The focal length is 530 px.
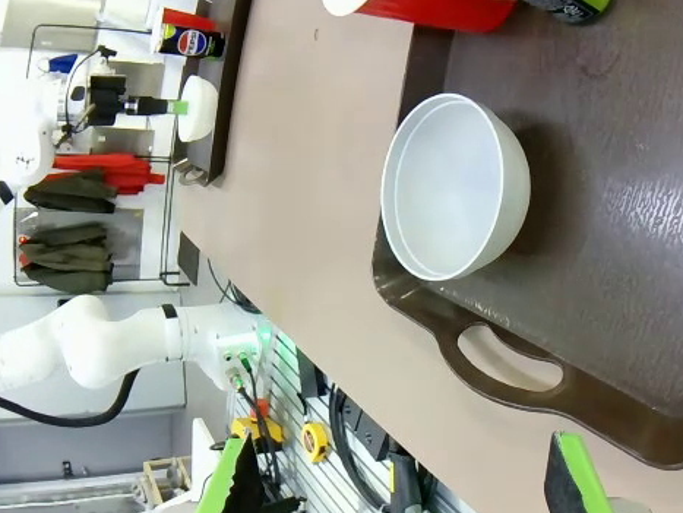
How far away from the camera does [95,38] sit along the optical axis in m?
3.356

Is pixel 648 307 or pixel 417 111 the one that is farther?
pixel 417 111

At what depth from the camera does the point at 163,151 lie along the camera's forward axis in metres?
3.964

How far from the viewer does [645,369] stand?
242 mm

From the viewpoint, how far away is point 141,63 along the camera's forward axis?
143.68 inches

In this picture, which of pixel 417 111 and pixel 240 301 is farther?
pixel 240 301

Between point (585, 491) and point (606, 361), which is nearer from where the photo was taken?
point (585, 491)

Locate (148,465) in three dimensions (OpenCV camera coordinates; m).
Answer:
(-1.384, 1.432, 3.355)

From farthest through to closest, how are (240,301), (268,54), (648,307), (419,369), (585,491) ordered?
1. (240,301)
2. (268,54)
3. (419,369)
4. (648,307)
5. (585,491)

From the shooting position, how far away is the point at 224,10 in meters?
0.896

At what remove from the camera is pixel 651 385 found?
0.780 ft

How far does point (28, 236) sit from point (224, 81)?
3.464 meters

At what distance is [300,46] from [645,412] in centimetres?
54.9

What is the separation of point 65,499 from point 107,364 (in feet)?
11.637

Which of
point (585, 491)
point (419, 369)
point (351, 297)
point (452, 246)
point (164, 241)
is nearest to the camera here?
point (585, 491)

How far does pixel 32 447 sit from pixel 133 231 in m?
2.006

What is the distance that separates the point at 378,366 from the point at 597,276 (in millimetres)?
235

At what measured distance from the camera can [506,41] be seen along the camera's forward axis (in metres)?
0.327

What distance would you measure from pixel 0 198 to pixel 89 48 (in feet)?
10.560

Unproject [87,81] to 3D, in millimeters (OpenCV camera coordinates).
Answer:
(-404, -280, 743)

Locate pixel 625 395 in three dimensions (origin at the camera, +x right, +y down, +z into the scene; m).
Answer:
(0.153, 0.074, 0.250)

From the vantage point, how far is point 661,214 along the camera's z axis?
23.6 centimetres

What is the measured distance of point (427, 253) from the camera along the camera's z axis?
0.347 meters
